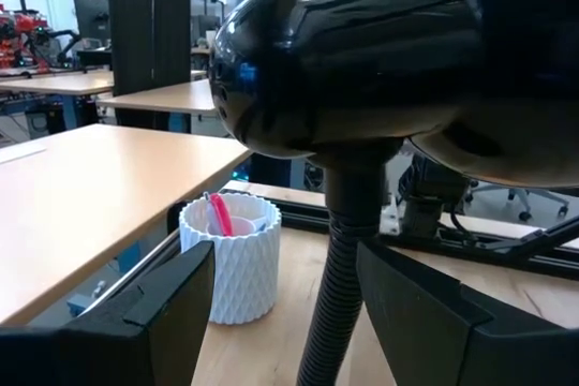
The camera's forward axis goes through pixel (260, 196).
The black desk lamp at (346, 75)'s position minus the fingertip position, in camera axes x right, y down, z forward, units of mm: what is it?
(12, -49, -22)

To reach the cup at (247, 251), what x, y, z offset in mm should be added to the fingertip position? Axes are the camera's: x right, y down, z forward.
(-23, 38, 246)

